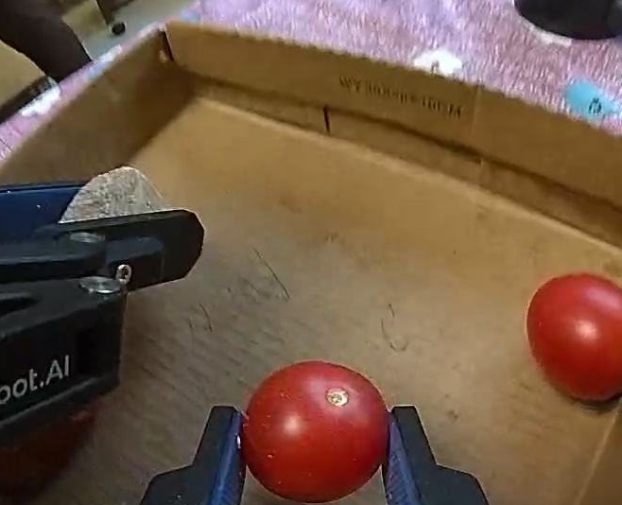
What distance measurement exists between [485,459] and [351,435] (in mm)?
50

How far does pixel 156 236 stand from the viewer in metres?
0.145

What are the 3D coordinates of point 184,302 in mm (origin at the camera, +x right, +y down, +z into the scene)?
(-39, 15, 176)

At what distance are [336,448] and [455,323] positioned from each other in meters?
0.067

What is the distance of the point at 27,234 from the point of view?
150mm

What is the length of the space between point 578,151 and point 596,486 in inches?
3.56

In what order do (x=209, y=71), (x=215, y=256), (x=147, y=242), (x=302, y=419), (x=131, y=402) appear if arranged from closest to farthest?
(x=302, y=419) → (x=147, y=242) → (x=131, y=402) → (x=215, y=256) → (x=209, y=71)

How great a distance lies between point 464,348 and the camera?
0.154 metres

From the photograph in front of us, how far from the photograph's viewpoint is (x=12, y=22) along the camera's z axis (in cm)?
95.9

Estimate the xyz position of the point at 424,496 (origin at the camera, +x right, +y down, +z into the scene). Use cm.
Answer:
(1.9, 4.0, 8.8)

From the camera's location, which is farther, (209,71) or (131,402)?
(209,71)

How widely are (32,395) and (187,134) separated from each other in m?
0.165

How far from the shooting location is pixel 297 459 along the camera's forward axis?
104mm

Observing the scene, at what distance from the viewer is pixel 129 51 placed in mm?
206

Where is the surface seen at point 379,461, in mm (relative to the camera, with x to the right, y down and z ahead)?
(14, 41, 110)

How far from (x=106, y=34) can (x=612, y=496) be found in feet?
6.661

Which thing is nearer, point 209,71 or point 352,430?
point 352,430

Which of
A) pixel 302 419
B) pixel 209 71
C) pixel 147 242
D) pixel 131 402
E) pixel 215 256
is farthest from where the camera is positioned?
pixel 209 71

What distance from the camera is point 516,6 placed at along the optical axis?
0.804ft

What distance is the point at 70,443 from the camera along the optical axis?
143 mm

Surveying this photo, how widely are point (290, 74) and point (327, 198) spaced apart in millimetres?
46

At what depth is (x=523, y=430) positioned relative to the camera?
0.138 meters

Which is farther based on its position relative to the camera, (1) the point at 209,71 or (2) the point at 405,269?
(1) the point at 209,71
